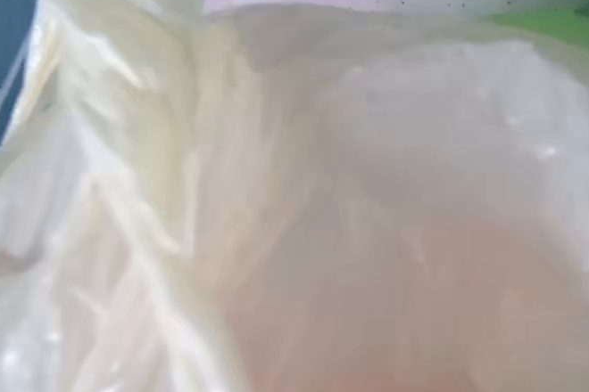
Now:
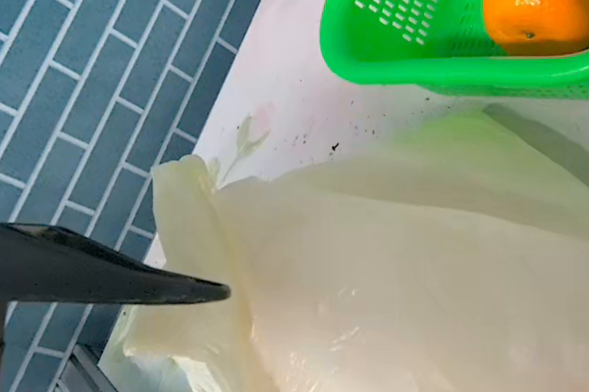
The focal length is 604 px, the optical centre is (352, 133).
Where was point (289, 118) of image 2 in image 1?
out of view
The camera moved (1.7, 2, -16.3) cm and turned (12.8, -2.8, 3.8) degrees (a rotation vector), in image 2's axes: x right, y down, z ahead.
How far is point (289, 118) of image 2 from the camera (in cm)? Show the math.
Match in image 1: out of view, so can't triangulate
Estimated depth ≈ 60.8 cm
